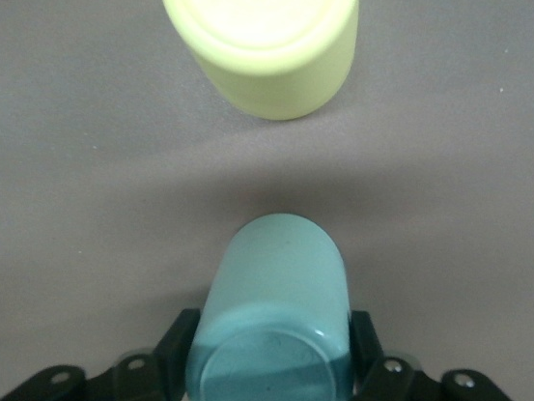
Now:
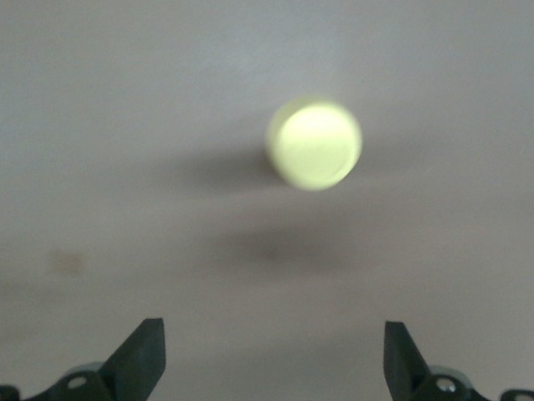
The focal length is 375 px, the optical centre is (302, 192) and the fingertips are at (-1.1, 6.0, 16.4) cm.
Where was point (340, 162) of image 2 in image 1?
[317, 4]
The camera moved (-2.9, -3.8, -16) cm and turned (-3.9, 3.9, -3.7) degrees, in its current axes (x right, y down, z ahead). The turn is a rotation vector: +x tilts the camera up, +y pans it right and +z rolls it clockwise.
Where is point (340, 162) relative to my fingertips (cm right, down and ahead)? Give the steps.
In image 1: (317, 4)
Lens distortion: small
With the camera's turn undone = (317, 4) rotated by (3.9, -3.9, 3.7) degrees = (305, -28)
Disparity in y = -28 − 162 = -190 px
Pixels from centre = -28 − 192 = -220 px
Depth = (focal length × move down − pixels from centre × move ahead) ÷ disparity = (375 × (-3.8) − (-220) × (-16)) ÷ (-190) = (-1425 − 3520) ÷ (-190) = -4945 ÷ (-190) = 26.0 cm
Right of the camera = (x − centre x) × depth ÷ focal length = (340 − 302) × 26.0 ÷ 375 = 2.6 cm
Down from the camera = (y − centre y) × depth ÷ focal length = (162 − 192) × 26.0 ÷ 375 = -2.1 cm
Offset = (right, down, depth) − fingertips = (2.6, -2.1, 26.0) − (-1.1, 6.0, 16.4) = (3.7, -8.1, 9.6) cm
Between the fingers? no
